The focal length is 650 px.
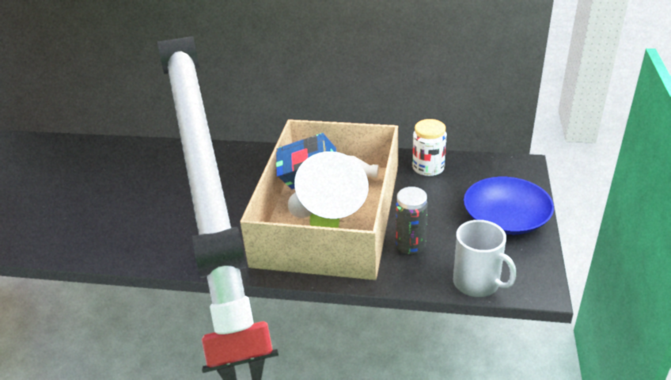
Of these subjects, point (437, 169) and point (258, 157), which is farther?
point (258, 157)

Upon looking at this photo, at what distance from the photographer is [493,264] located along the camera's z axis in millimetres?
1167

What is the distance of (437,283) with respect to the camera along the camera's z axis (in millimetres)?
1245

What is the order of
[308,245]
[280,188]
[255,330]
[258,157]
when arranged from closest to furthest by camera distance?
[255,330] → [308,245] → [280,188] → [258,157]

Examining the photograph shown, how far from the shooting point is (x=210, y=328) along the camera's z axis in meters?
2.01

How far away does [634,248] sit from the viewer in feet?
4.57

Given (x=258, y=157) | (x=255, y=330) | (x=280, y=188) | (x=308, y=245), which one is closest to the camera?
(x=255, y=330)

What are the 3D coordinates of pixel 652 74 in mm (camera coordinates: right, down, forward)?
(655, -238, 1337)

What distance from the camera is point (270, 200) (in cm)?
141.2

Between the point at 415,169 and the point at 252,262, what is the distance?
47.0 cm

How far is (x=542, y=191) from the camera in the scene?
1.39 metres

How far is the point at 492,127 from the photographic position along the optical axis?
6.189 ft

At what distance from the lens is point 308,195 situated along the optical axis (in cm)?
131.6

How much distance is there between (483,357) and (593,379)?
0.31 m

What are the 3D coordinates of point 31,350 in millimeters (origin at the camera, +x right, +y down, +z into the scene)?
(-930, 490, 1976)

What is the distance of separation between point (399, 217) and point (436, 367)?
2.493 feet

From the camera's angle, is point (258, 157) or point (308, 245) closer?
point (308, 245)

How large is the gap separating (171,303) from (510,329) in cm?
107.5

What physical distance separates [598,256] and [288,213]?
2.757ft

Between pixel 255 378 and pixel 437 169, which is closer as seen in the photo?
pixel 255 378

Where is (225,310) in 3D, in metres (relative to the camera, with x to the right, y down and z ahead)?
(-0.151, 0.166, 0.892)

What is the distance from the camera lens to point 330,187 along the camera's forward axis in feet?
4.38

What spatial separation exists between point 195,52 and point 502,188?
72.4 centimetres
